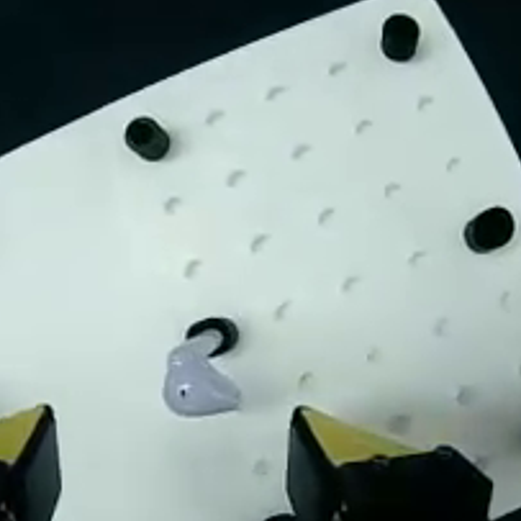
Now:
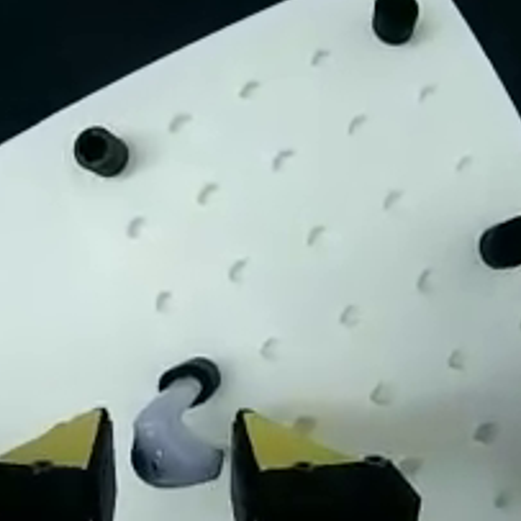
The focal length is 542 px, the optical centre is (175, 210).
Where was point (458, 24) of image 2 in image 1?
[454, 46]
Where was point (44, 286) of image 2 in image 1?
[89, 252]
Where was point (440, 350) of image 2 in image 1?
[426, 320]
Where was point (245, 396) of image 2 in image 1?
[260, 352]
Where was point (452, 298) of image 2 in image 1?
[439, 277]
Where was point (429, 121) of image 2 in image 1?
[425, 127]
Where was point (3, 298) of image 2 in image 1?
[50, 262]
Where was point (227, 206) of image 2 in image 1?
[251, 190]
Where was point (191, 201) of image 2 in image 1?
[221, 184]
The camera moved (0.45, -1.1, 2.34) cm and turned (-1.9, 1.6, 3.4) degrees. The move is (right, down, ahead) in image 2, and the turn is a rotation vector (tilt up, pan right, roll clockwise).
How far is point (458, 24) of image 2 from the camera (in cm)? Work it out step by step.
Match in image 1: (454, 46)
Lens distortion: too large to triangulate
Depth ≈ 12.0 cm
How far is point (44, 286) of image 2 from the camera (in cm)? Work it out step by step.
Match in image 1: (89, 252)
Lens distortion: small
Without the rotation = (89, 252) rotated by (1.9, -1.6, -3.4) degrees = (76, 240)
Parallax in y = 240 − 286 = -46 px
Pixels from centre = 240 − 210 = 30 px
Depth = (focal length × move down − pixels from centre × move ahead) / parallax = (542 × (-1.1) − 30 × 2.34) / (-46) = (-596.2 − 70.2) / (-46) = -666.4 / (-46) = 14.5 cm
